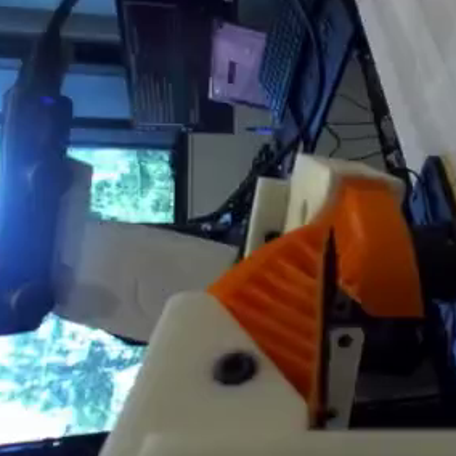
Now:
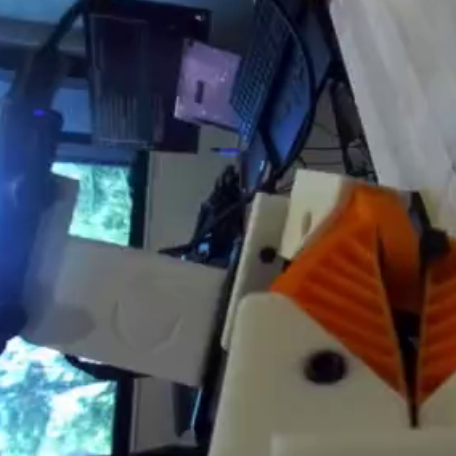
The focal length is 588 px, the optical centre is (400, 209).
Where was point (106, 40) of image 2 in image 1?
[139, 27]
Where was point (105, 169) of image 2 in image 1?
[149, 153]
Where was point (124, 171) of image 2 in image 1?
[167, 154]
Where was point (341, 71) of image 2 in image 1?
[363, 42]
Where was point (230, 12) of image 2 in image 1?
out of view
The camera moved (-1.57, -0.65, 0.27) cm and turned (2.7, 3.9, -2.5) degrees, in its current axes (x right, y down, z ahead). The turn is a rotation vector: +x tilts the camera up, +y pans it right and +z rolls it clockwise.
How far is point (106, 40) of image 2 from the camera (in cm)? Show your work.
Same point in image 1: (139, 27)
Lens distortion: small
With the camera's turn undone = (139, 27) rotated by (-2.7, -3.9, 2.5) degrees = (102, 39)
Parallax in x = 102 - 106 = -4 px, too small to triangulate
Estimated depth ≈ 181.6 cm
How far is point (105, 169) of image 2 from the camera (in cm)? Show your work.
Same point in image 1: (149, 153)
Lens distortion: small
With the camera's turn undone = (149, 153) rotated by (-2.7, -3.9, 2.5) degrees = (103, 167)
Parallax in x = 103 - 105 = -2 px, too small to triangulate
Estimated depth ≈ 328.2 cm
